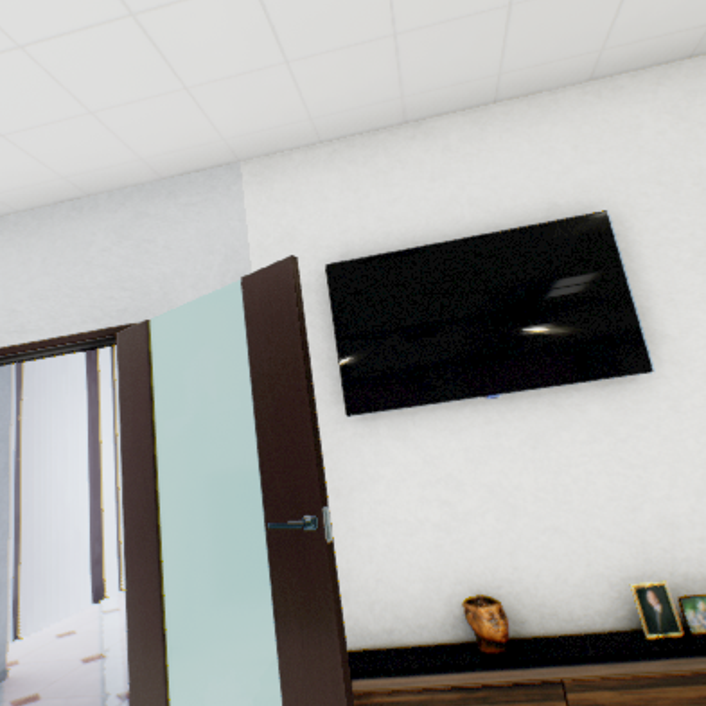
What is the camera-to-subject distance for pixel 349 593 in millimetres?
2909

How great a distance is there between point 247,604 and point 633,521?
1857mm

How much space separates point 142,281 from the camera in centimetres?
330

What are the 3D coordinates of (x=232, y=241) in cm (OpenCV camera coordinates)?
(-71, -66, 325)

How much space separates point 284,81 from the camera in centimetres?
264

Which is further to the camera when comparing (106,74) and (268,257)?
(268,257)

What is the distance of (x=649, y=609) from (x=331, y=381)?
1683 mm

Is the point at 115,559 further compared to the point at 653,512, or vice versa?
the point at 115,559

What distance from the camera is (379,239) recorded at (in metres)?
3.12

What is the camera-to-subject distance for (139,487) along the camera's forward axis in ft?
9.76

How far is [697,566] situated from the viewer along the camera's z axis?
2.72 metres

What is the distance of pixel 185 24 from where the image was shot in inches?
85.3

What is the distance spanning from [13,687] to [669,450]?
14.5 feet

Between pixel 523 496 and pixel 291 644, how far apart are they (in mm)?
1249

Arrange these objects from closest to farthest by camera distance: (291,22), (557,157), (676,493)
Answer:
(291,22) < (676,493) < (557,157)

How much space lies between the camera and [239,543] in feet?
9.89

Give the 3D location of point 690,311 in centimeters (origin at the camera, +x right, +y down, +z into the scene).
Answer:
(160, -22, 285)

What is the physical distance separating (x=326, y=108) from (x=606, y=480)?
2276mm

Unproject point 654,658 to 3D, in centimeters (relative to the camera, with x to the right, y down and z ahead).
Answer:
(114, 115, 243)

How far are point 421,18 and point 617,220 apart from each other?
1415 mm

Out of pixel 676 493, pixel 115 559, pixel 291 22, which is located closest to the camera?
pixel 291 22

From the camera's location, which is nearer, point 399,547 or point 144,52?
point 144,52

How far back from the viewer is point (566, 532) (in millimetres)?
2808
